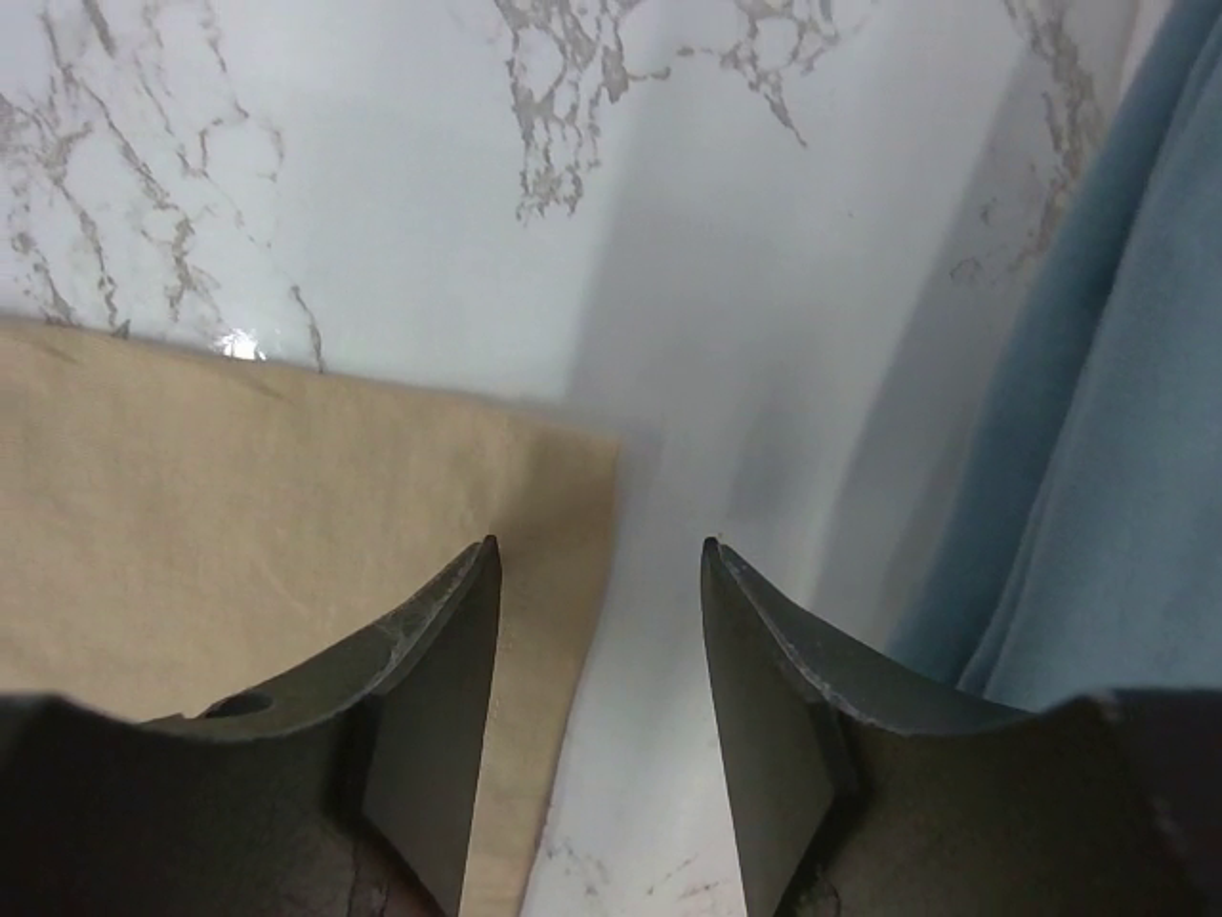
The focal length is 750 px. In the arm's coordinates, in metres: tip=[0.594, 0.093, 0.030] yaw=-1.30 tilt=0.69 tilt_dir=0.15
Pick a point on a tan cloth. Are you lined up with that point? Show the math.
Tan cloth: at (214, 516)
Spot straight below the gripper: (593, 548)
Gap right in the picture ≈ -0.077 m
Gap up in the picture ≈ 0.009 m
Picture right, in the arm's axes = (cos(yaw), sin(yaw)) = (cos(-1.30), sin(-1.30)) = (0.267, -0.964)
Picture up, in the arm's axes = (-sin(yaw), cos(yaw)) = (0.964, 0.267)
Move = gap right · picture right + gap up · picture up = -0.077 · (0.267, -0.964) + 0.009 · (0.964, 0.267) = (-0.012, 0.077) m
Target = tip + move = (0.594, 0.093) + (-0.012, 0.077) = (0.582, 0.170) m
Distance to move = √((-0.012)² + 0.077²) = 0.078 m
Lined up (within 0.02 m)? 0.078 ≥ 0.02, so no
